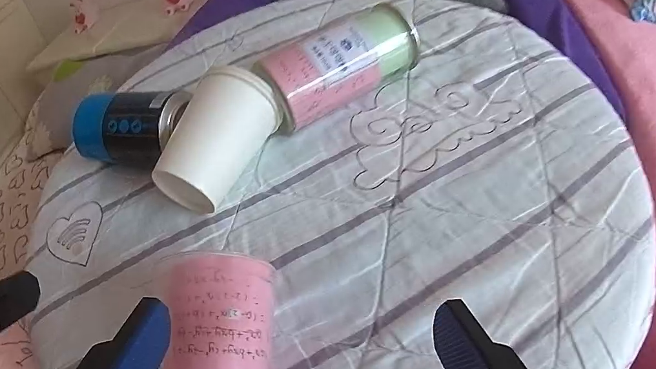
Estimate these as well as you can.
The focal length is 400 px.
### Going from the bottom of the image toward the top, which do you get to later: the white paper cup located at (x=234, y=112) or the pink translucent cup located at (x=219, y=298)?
The white paper cup

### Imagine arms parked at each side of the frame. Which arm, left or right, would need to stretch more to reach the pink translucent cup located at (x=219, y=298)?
Right

